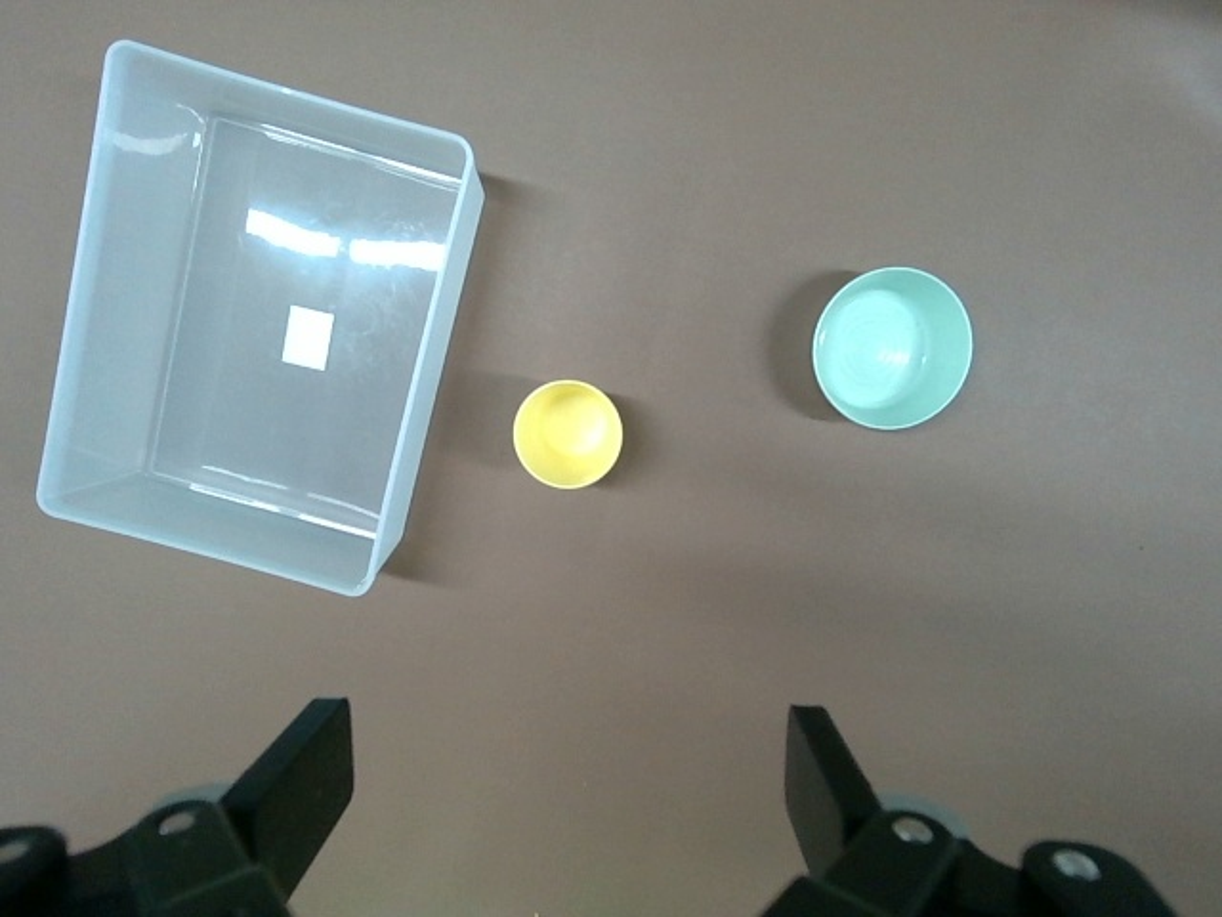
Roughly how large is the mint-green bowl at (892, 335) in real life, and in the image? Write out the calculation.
Actual size ≈ 12.1 cm
Edge pixels: (891, 268), (891, 428)
Size in the image = 428 − 268 = 160 px
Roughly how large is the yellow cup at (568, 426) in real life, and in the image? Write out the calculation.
Actual size ≈ 8.2 cm
Edge pixels: (568, 381), (568, 488)
Size in the image = 488 − 381 = 107 px
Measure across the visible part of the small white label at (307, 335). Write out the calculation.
Actual size ≈ 4.4 cm
Edge pixels: (302, 365), (312, 311)
Size in the image = √((312 − 302)² + (365 − 311)²) = 55 px
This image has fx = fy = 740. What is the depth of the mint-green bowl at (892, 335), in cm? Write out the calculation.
Distance = focal length × actual size ÷ size in the image = 740 × 12.1 ÷ 160 = 56.0 cm
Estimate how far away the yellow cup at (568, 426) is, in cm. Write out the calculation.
Distance = focal length × actual size ÷ size in the image = 740 × 8.2 ÷ 107 = 56.7 cm
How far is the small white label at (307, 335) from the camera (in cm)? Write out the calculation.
Distance = focal length × actual size ÷ size in the image = 740 × 4.4 ÷ 55 = 59.2 cm
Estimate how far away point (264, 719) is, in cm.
63.9
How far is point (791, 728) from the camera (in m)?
0.14
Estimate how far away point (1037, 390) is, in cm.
59.8
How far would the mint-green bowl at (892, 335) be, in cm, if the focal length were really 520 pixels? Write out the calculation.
Distance = focal length × actual size ÷ size in the image = 520 × 12.1 ÷ 160 = 39.3 cm
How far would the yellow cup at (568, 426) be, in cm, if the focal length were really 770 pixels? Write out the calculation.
Distance = focal length × actual size ÷ size in the image = 770 × 8.2 ÷ 107 = 59.0 cm
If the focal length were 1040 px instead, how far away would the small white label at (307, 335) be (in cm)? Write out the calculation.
Distance = focal length × actual size ÷ size in the image = 1040 × 4.4 ÷ 55 = 83.2 cm
